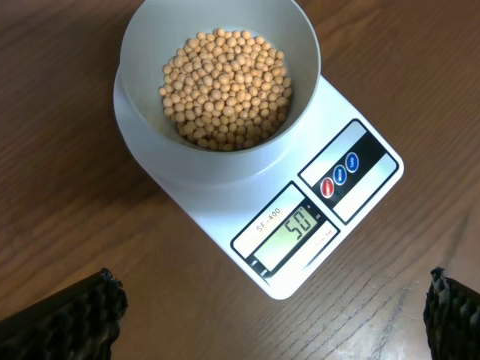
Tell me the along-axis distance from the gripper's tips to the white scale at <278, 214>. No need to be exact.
5 in
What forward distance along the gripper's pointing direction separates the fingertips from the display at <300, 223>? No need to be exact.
5 in
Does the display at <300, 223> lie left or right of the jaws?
right
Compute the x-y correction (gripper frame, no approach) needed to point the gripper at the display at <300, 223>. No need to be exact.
right: 1 in, down: 3 in
